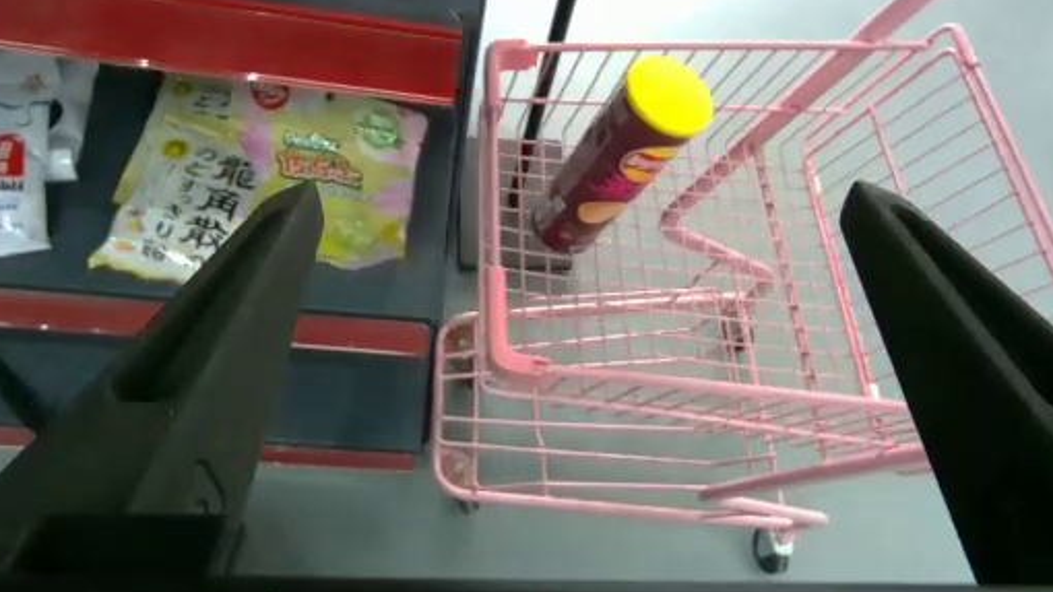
camera to the dark red can at column 655, row 116 distance pls 19.0 inches
Estimate the dark red can at column 655, row 116's real width, not how big it looks in the image. 2.5 inches
